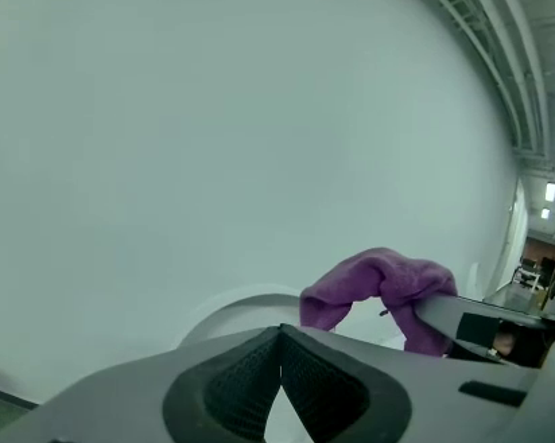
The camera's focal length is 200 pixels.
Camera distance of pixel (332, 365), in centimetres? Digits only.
6.6
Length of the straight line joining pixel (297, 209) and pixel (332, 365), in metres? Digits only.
0.396
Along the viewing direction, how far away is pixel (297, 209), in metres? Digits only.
0.454
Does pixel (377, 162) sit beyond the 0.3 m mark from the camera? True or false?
true
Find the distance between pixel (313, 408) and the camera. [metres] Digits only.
0.076
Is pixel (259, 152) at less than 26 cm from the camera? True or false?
false
